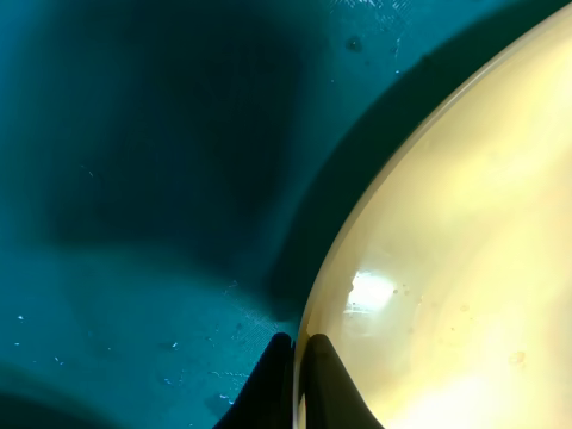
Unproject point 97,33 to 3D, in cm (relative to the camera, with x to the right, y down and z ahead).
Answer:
(-3.6, -3.5, 7.5)

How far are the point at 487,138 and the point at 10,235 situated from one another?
0.363 feet

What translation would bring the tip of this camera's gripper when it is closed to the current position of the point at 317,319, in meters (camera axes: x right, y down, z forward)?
(0.006, -0.007, 0.004)

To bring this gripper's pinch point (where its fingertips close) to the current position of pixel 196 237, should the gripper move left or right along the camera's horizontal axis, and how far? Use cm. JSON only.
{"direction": "left", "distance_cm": 2.4}

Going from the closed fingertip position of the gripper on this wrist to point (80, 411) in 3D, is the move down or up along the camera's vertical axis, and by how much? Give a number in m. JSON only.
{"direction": "down", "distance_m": 0.024}

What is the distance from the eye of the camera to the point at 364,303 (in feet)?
0.319

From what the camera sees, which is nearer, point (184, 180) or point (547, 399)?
point (184, 180)

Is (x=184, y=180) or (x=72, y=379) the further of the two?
(x=72, y=379)

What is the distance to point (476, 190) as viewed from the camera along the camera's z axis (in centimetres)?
8.8

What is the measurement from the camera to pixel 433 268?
0.095 metres

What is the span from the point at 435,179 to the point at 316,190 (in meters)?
0.027

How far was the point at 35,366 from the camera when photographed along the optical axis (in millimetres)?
107

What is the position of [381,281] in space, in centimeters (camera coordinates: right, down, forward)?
(2.4, 1.7, 9.5)

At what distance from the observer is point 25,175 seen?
3.38 inches

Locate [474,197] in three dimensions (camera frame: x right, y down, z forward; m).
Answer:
(0.044, -0.004, 0.088)

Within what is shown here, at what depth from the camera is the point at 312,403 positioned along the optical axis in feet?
0.216

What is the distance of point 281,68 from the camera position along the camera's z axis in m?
0.079

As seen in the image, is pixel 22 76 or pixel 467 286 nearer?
pixel 22 76

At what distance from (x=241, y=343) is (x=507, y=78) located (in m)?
0.091

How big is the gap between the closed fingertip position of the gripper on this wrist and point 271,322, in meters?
0.013

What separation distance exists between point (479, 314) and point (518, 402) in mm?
38

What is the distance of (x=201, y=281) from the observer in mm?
99

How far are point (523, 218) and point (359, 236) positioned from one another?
0.041 meters

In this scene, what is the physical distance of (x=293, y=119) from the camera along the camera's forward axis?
8.4cm

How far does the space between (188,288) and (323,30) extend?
68mm
